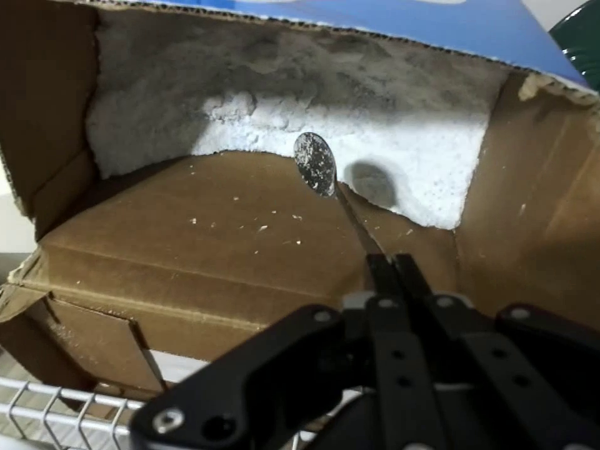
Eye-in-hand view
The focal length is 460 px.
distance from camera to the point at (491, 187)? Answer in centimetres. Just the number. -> 28.5
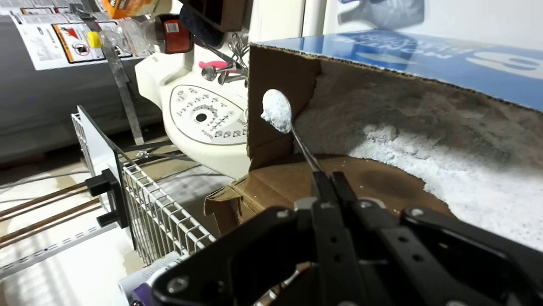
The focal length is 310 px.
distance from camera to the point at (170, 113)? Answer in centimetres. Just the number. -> 79.6
